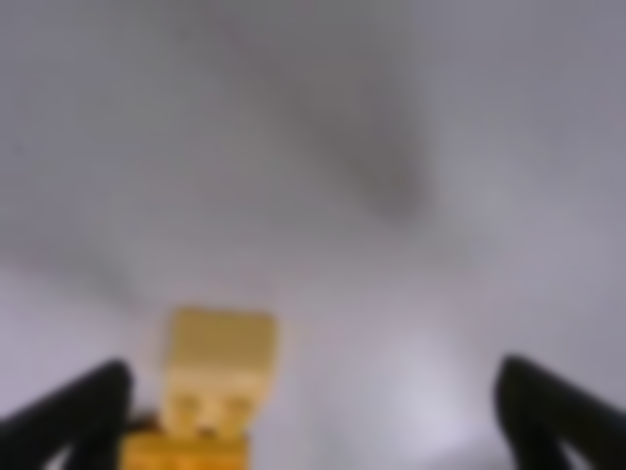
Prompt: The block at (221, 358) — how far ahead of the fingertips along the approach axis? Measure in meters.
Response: 0.018

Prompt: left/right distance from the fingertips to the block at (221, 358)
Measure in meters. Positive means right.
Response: -0.029

